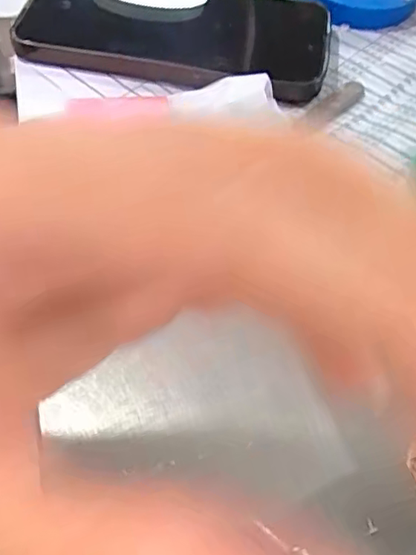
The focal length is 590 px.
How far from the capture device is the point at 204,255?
98 mm

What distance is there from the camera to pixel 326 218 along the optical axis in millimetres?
96

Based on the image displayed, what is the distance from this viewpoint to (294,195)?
0.303 ft

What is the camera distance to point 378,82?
1.028 feet

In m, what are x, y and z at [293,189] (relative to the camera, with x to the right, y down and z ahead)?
(0.013, -0.014, 0.091)

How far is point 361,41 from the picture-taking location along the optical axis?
0.331m

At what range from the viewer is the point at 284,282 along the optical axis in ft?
0.345

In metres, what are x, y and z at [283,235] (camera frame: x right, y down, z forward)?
(0.012, -0.007, 0.098)

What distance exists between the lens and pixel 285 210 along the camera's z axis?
0.309 feet

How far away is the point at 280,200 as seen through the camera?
0.093m

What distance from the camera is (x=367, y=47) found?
0.329 meters
